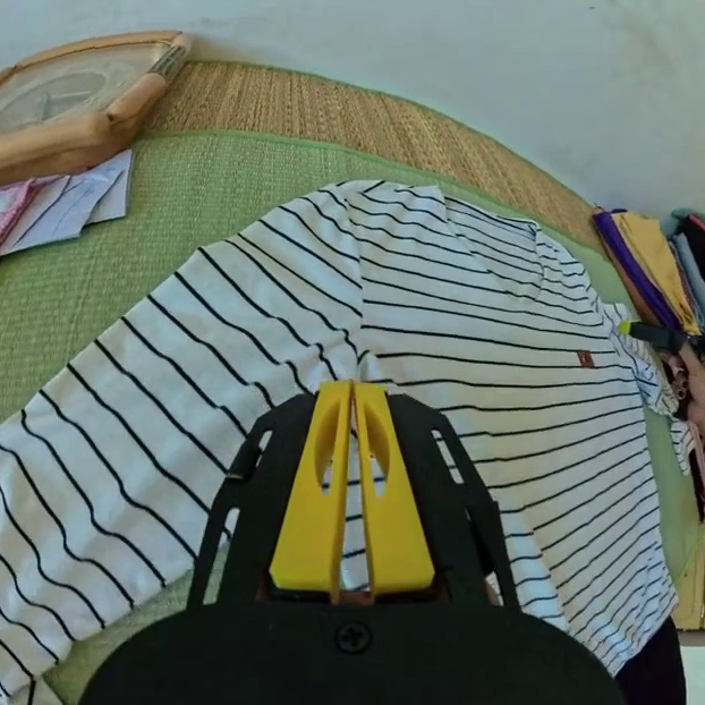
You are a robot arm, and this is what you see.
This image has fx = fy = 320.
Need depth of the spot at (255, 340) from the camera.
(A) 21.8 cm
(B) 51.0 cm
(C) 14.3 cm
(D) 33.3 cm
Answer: A
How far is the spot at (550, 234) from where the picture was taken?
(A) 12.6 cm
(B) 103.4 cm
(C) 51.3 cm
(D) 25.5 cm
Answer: C
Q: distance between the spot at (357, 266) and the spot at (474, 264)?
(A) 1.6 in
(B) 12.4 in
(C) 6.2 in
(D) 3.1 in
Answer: C
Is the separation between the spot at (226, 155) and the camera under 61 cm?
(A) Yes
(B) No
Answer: A
